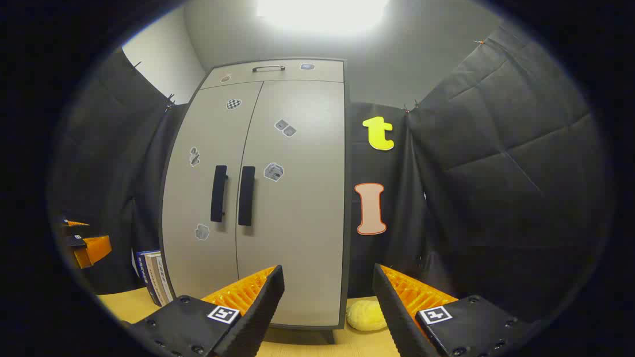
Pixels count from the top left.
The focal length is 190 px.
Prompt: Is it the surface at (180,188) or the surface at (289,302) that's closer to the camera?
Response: the surface at (289,302)

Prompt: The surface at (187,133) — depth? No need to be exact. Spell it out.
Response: four hundred fifty-five millimetres

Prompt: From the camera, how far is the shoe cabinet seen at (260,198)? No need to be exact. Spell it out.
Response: four hundred eighteen millimetres

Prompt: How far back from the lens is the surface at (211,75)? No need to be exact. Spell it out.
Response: five hundred sixteen millimetres

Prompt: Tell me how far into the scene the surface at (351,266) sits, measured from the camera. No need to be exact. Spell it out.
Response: nine hundred seventy-four millimetres

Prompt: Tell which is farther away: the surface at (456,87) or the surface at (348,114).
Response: the surface at (456,87)

